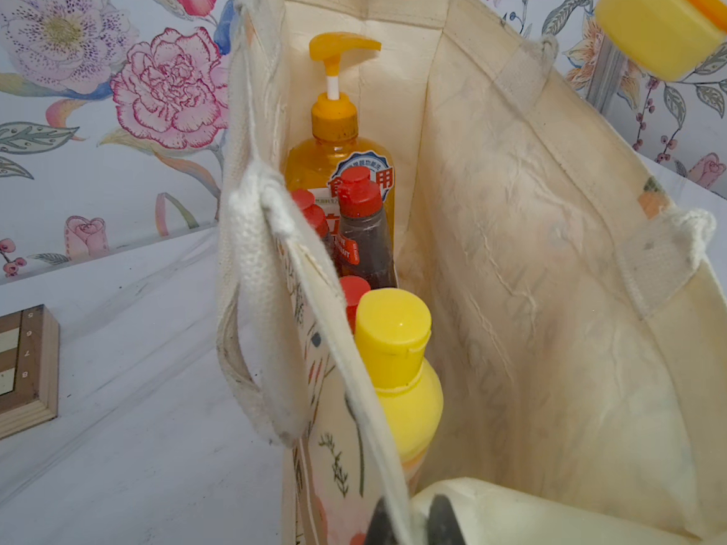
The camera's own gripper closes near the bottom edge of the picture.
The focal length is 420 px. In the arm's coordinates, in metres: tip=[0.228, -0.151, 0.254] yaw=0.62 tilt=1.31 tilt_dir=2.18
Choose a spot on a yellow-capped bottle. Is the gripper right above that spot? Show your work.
Yellow-capped bottle: at (398, 360)
Spot straight below the gripper: (417, 521)
Gap right in the picture: about -0.006 m
Gap up in the picture: about 0.055 m
Picture right, in the arm's axes = (cos(yaw), sin(yaw)) = (cos(0.62), sin(0.62)) = (0.814, 0.581)
Picture up, in the arm's axes = (-sin(yaw), cos(yaw)) = (-0.581, 0.814)
Move = gap right * picture right + gap up * picture up = -0.006 * (0.814, 0.581) + 0.055 * (-0.581, 0.814) = (-0.037, 0.041) m
Target = tip + move = (0.228, -0.151) + (-0.037, 0.041) = (0.191, -0.110) m
Length of the move = sqrt((-0.037)^2 + 0.041^2) = 0.055 m
Lined up (within 0.02 m)? 0.055 >= 0.02, so no
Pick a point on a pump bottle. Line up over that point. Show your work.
Pump bottle: at (339, 141)
Spot straight below the gripper: (417, 521)
Gap right in the picture: about -0.056 m
Gap up in the picture: about 0.265 m
Picture right, in the arm's axes = (cos(yaw), sin(yaw)) = (cos(0.62), sin(0.62)) = (0.814, 0.581)
Picture up, in the arm's axes = (-sin(yaw), cos(yaw)) = (-0.581, 0.814)
Move = gap right * picture right + gap up * picture up = -0.056 * (0.814, 0.581) + 0.265 * (-0.581, 0.814) = (-0.200, 0.183) m
Target = tip + move = (0.228, -0.151) + (-0.200, 0.183) = (0.028, 0.032) m
Length of the move = sqrt((-0.200)^2 + 0.183^2) = 0.271 m
Already lined up (within 0.02 m)? 0.271 >= 0.02, so no
